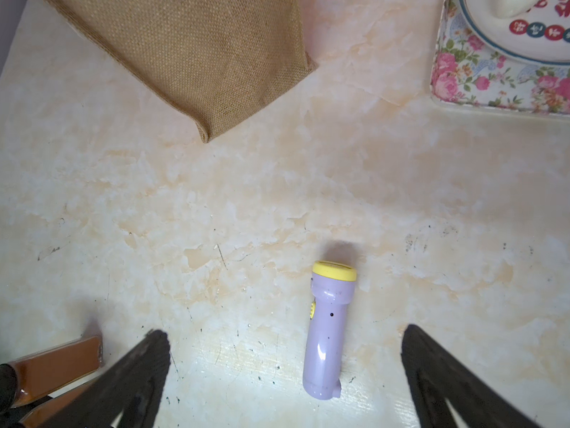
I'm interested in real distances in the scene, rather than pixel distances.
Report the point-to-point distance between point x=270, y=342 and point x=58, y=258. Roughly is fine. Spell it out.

thirty-seven centimetres

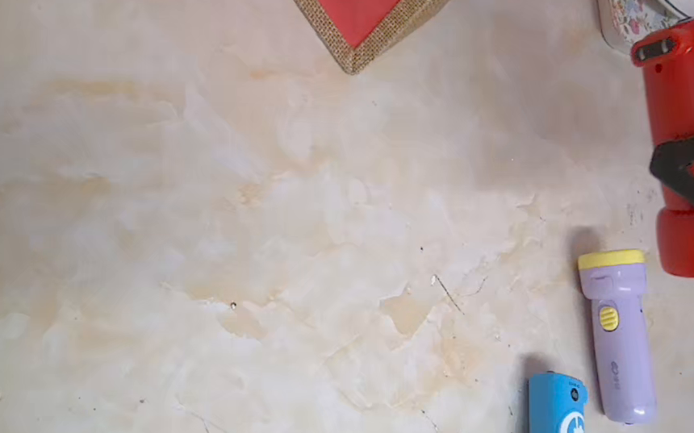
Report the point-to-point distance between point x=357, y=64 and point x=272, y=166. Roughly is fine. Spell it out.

nine centimetres

